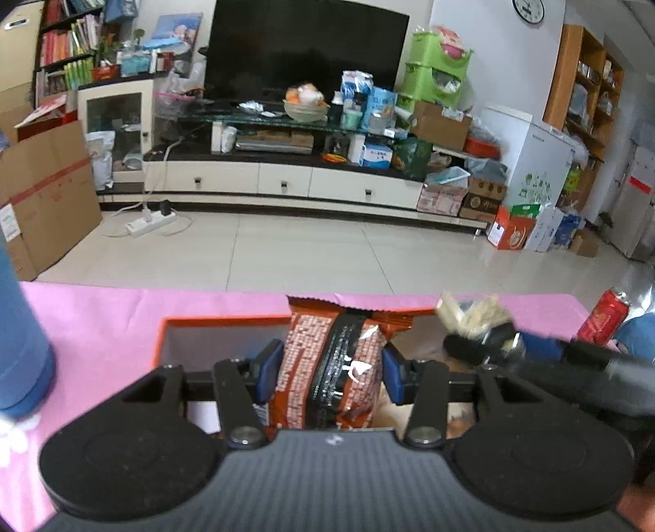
From the camera, how far is the spot at pixel (194,75)? Answer: 128 cm
When you look at this picture and think about how far things are from the camera, which would you say is nearer, the open orange box near (221,322) or the orange-brown snack packet near (327,351)? Answer: The orange-brown snack packet
Given 20 cm, is the pink tablecloth near (102,310) nearer the camera than that? Answer: No
Along the viewing direction, how far away is the spot at pixel (423,324)? Answer: 26 cm
How far is the open orange box near (221,322) to the orange-brown snack packet near (327,351)? Answer: 11 cm
Is the spot at pixel (313,367) nearer the camera than the spot at pixel (174,235) is? Answer: Yes
In this picture, how far from the camera is the spot at pixel (238,178)? Answer: 130 cm
